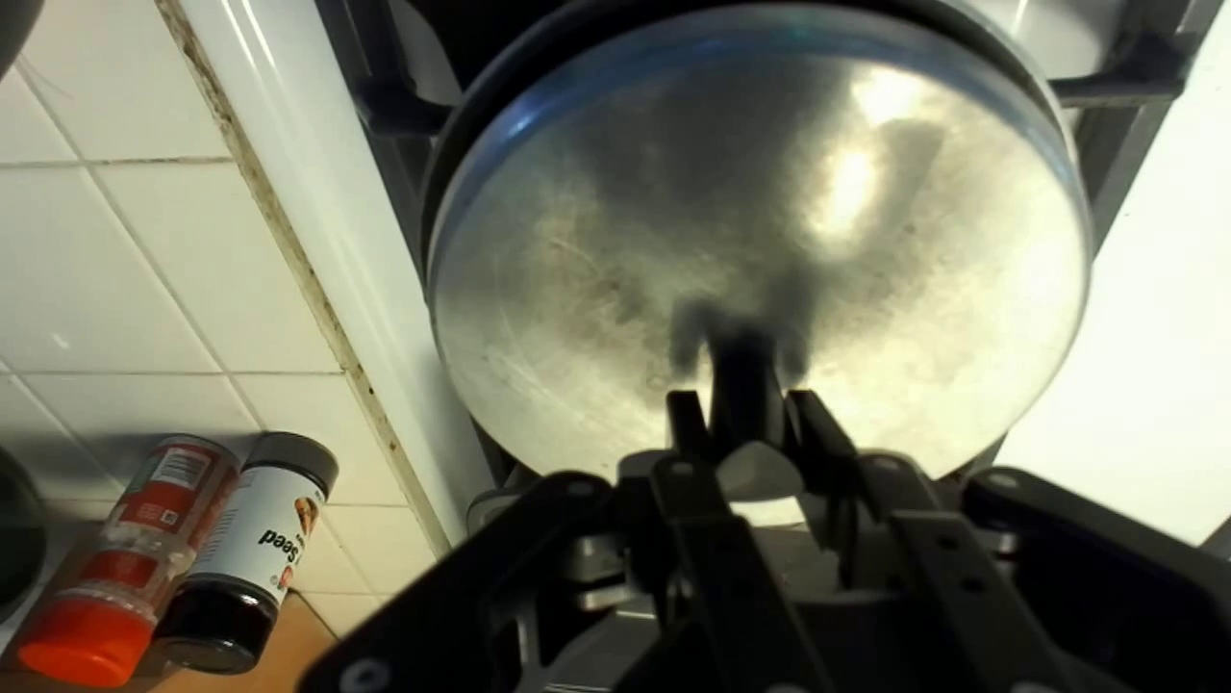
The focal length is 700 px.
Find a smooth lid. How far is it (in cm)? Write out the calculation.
Location: (586, 250)
Opposite edges: (431, 241), (1086, 239)
Apparent size = √((1086 - 431)² + (241 - 239)²) = 655 px
True size ≈ 13.4 cm
Depth = focal length · true size / apparent size = 700 · 13.4 / 655 = 14.3 cm
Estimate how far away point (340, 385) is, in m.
0.35
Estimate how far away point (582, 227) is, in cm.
14.5
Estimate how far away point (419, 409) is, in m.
0.36
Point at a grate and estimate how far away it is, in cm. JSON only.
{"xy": [398, 110], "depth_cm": 22.7}
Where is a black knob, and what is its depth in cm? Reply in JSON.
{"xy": [747, 373], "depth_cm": 15.7}
